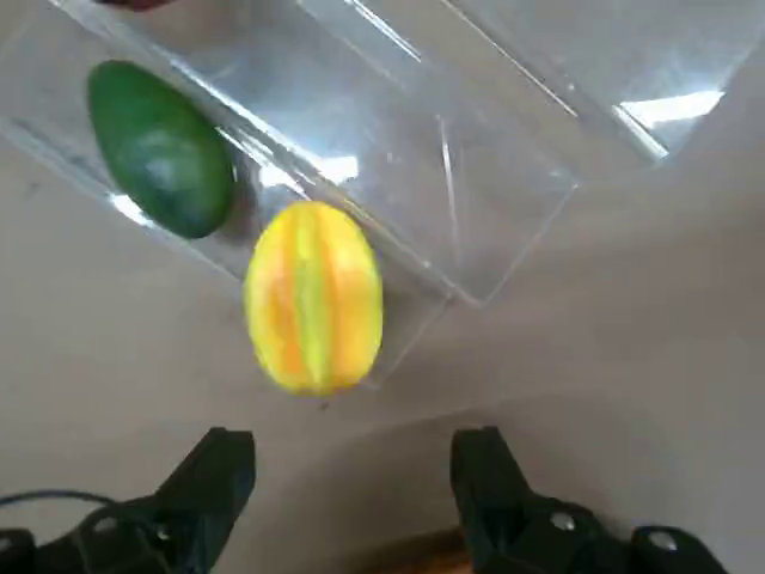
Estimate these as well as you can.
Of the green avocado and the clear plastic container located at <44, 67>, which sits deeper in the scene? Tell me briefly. The clear plastic container sits farther back.
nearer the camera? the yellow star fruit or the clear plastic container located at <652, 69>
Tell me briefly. The yellow star fruit is nearer.
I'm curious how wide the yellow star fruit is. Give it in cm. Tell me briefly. I'd put it at 7.1 centimetres.
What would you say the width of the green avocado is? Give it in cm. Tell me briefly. It measures about 5.3 centimetres.
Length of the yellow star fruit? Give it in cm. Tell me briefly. That's around 10.1 centimetres.
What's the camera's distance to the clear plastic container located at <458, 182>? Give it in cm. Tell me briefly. I'd say 31.5 centimetres.
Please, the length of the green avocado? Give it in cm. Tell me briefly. It comes to about 9.3 centimetres.
